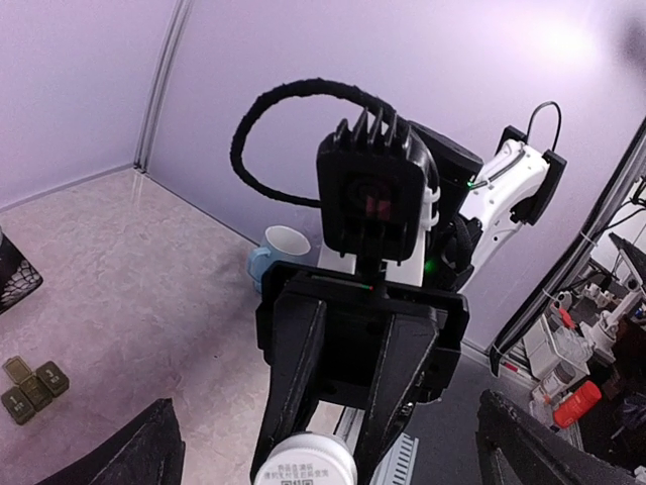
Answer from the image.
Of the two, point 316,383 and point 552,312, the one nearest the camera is point 316,383.
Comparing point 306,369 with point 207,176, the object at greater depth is point 207,176.
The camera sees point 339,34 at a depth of 619 mm.
